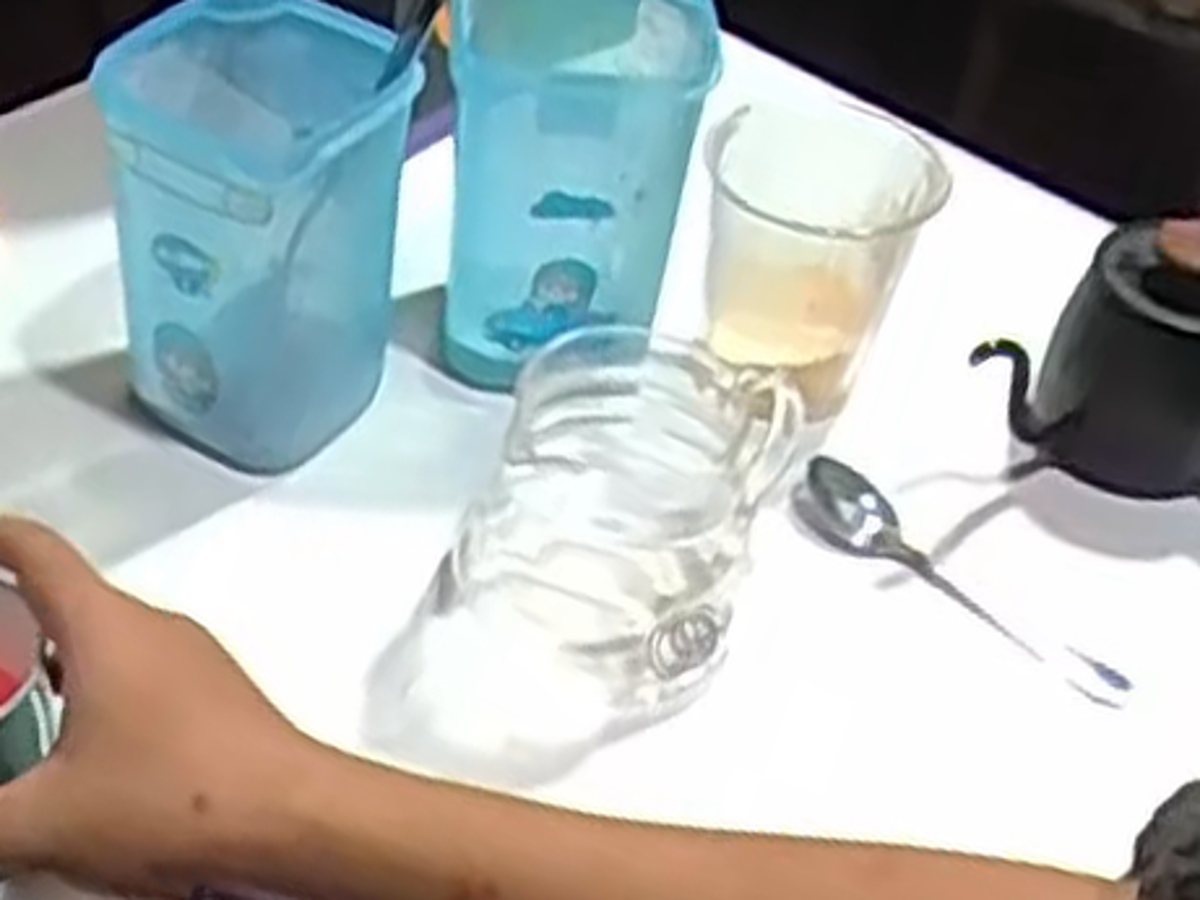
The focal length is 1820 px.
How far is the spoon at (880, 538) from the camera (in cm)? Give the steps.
Opposite edges: (806, 466), (1119, 707)
True size across the view ≈ 14.3 cm
Size in pixels = √((1119 - 806)² + (707 - 466)²) = 395 px
Depth = focal length · true size / size in pixels = 1820 · 14.3 / 395 = 65.9 cm
